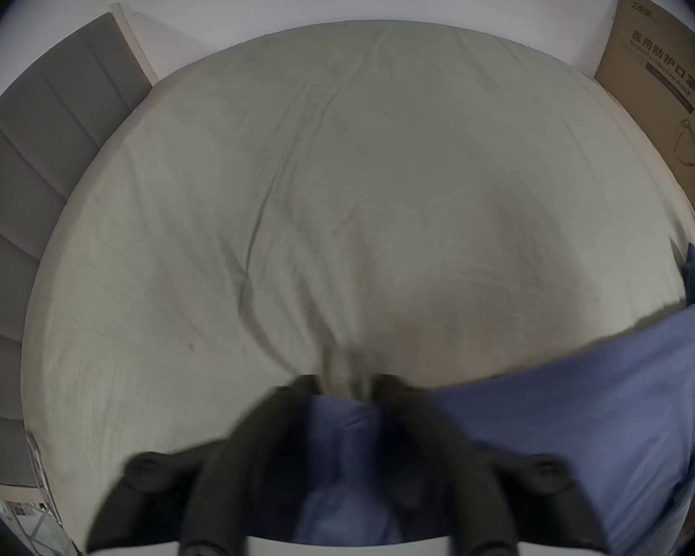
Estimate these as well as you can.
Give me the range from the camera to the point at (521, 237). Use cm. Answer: Depth: 12.0cm.
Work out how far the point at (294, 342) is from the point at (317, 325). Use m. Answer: I'd say 0.014m.
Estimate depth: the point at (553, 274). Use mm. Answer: The depth is 110mm.
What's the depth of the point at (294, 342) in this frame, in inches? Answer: Its depth is about 4.4in.
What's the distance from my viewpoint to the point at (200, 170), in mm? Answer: Estimated at 168mm.
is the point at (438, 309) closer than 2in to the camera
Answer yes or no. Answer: No
